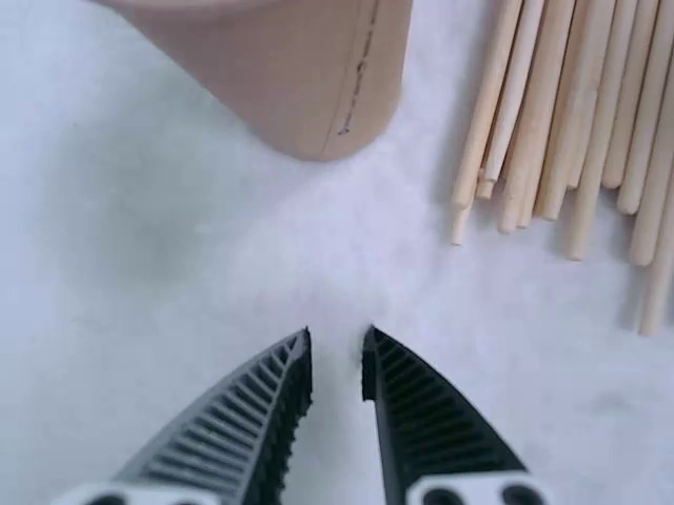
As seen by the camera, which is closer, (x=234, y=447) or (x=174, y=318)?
(x=234, y=447)

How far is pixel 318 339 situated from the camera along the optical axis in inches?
5.88

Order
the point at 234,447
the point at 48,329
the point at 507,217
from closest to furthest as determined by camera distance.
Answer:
the point at 234,447
the point at 507,217
the point at 48,329

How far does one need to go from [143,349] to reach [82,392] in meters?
0.03

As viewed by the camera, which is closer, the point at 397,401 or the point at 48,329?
the point at 397,401

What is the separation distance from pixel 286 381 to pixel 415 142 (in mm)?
88

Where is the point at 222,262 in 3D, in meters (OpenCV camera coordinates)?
(-0.039, 0.003, 0.159)

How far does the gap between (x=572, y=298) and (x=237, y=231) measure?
0.11 meters

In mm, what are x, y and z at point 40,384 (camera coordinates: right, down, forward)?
(-102, 45, 163)

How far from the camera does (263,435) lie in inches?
3.61

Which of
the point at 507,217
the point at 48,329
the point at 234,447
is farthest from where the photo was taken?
the point at 48,329

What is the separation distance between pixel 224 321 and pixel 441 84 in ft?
0.34

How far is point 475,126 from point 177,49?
3.47 inches

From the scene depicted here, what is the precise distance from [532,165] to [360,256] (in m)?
0.06

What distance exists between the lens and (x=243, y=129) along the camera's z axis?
6.50 inches

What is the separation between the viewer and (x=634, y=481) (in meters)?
0.13

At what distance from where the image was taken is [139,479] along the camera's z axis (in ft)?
0.27

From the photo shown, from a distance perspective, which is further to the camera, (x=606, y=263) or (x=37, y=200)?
(x=37, y=200)

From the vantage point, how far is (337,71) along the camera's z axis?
4.03 inches

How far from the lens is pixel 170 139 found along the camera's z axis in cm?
17.0

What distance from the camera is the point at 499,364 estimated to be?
13.9 centimetres

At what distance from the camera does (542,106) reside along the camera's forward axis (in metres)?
0.14

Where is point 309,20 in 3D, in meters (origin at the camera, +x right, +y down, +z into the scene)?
(-0.005, -0.039, 0.081)
